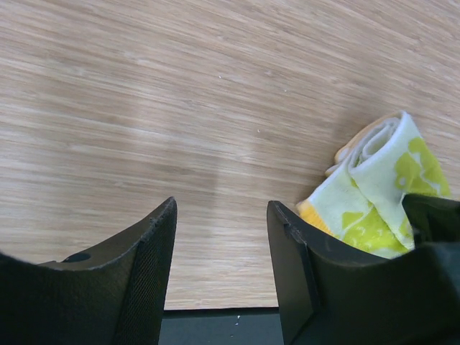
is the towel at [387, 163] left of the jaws No.
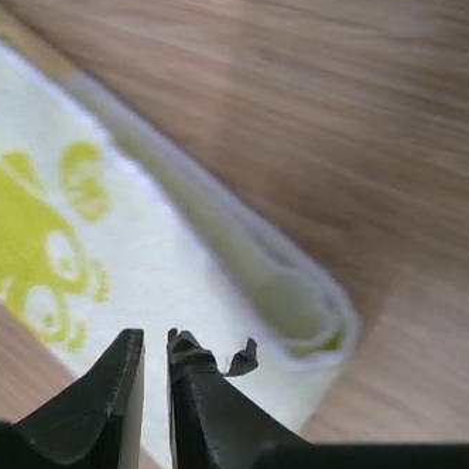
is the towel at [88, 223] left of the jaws Yes.
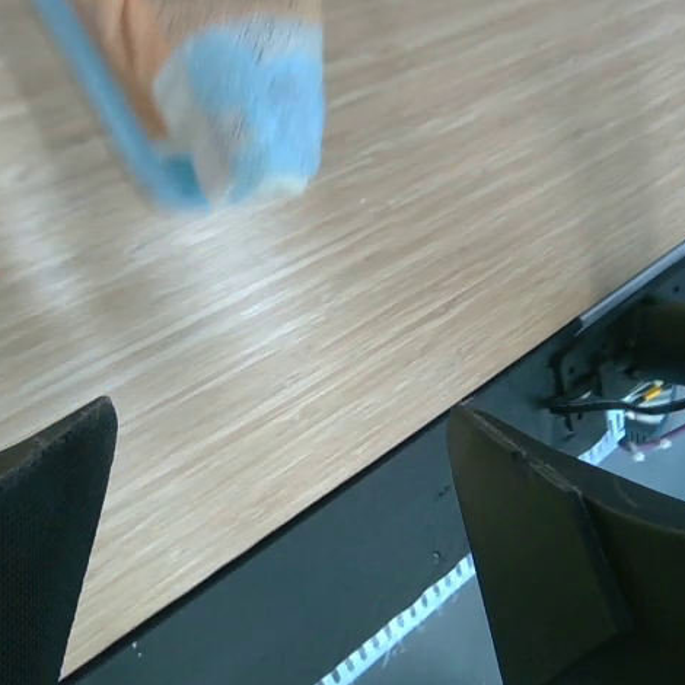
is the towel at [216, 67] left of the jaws Yes.
